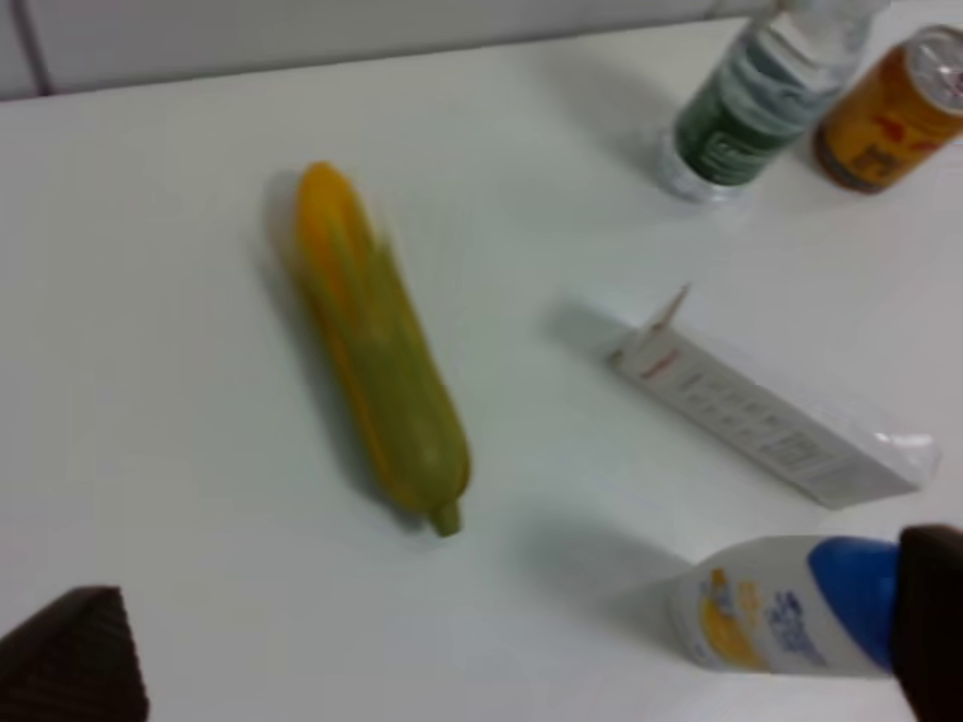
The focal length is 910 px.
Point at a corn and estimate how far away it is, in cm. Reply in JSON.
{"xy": [376, 354], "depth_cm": 39.2}
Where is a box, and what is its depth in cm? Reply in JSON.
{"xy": [768, 427], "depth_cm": 44.4}
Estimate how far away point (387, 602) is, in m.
0.405
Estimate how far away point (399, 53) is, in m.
0.513
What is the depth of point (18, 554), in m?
0.369
